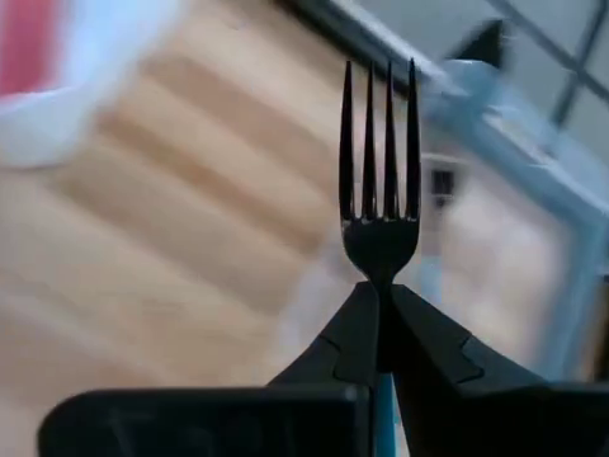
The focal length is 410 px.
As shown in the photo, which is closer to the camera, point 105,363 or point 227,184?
point 105,363

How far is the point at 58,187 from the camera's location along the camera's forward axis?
0.234m

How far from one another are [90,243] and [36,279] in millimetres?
30

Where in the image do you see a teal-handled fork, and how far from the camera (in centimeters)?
(379, 243), 10.4 centimeters

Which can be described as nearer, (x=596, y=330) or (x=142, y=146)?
(x=142, y=146)

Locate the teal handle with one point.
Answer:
(381, 413)

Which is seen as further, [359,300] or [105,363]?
[105,363]

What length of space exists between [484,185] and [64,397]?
29.7cm

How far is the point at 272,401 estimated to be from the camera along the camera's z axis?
0.116ft

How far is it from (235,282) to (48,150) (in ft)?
0.401

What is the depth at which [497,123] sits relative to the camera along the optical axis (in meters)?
0.248

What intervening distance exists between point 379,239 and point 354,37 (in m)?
0.225

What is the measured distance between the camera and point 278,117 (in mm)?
274

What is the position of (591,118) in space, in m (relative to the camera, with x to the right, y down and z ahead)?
(1.186, -0.454, 1.582)

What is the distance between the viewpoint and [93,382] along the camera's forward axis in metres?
0.222

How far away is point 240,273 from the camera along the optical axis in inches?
9.85

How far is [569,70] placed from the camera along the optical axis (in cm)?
159.6

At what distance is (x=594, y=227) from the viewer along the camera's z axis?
300mm

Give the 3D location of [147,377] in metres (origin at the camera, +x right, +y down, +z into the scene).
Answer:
(-0.083, 0.080, 0.228)
